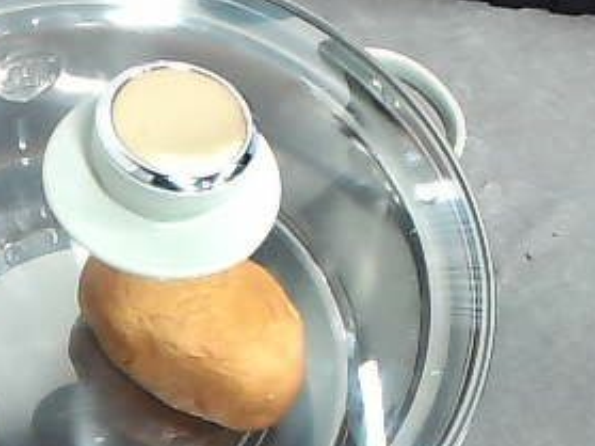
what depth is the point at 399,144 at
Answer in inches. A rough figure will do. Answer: Approximately 15 inches.
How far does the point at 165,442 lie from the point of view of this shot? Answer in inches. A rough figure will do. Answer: That's 16 inches.
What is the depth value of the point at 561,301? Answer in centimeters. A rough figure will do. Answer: About 53 centimeters.
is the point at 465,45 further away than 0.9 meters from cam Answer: no
